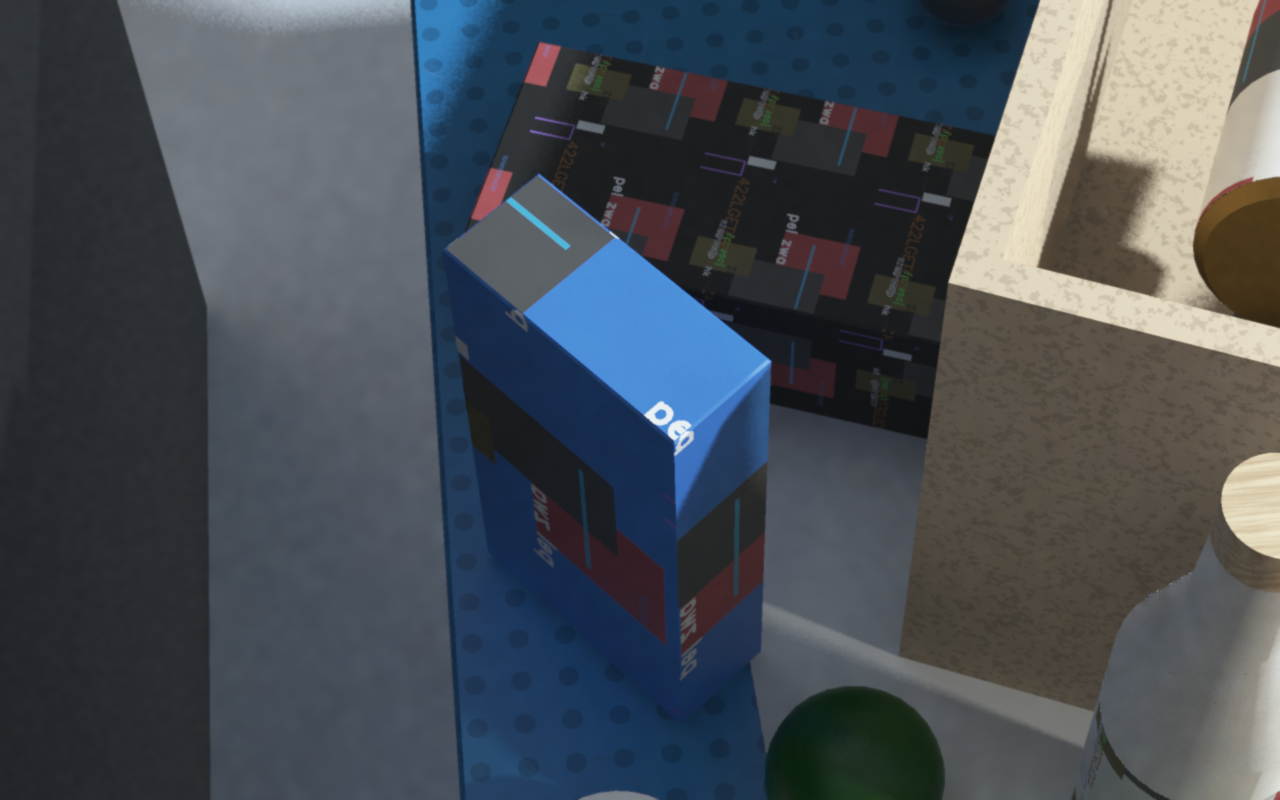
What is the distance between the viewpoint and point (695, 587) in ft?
2.59

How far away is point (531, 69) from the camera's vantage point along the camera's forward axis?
36.68 inches

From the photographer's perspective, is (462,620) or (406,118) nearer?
(462,620)

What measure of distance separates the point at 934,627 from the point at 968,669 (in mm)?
26

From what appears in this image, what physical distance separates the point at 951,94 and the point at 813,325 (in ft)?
0.55

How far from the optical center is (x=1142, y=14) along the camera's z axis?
1.01m

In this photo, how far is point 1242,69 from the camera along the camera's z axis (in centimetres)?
84.4

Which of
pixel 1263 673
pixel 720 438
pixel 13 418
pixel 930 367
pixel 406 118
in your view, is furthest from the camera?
pixel 406 118

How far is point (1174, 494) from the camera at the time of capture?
28.99 inches

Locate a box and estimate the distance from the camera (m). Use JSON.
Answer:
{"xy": [614, 443], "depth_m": 0.742}

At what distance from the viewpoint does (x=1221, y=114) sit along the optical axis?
3.241 feet

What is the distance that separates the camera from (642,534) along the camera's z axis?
773 millimetres

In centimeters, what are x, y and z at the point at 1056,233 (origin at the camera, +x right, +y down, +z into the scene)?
(14.7, -5.9, 92.2)

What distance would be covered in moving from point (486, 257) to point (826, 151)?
8.01 inches

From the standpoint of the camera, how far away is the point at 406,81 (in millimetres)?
1868

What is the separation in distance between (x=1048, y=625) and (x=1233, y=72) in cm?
28.2

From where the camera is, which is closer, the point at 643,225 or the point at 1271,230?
the point at 1271,230

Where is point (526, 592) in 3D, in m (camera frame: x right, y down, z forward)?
(-0.039, 0.066, 0.891)
